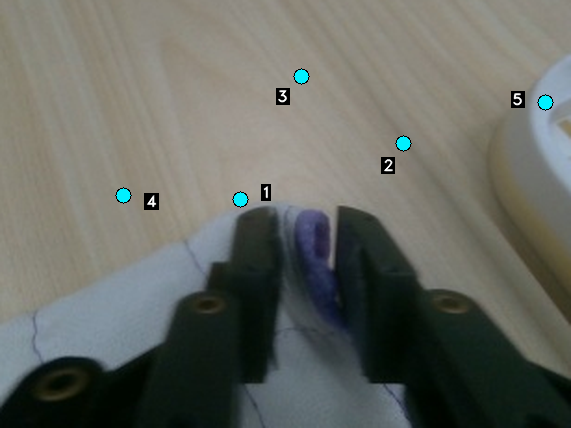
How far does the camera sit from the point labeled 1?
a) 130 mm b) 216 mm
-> a
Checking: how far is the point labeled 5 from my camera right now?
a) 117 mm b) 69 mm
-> a
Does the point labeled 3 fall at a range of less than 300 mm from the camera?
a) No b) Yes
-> b
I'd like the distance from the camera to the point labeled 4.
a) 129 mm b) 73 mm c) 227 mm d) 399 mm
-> a
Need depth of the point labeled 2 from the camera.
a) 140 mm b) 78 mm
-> a
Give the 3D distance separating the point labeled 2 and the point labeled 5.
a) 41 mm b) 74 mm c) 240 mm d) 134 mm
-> a
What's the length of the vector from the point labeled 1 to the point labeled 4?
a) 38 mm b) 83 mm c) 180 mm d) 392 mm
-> a
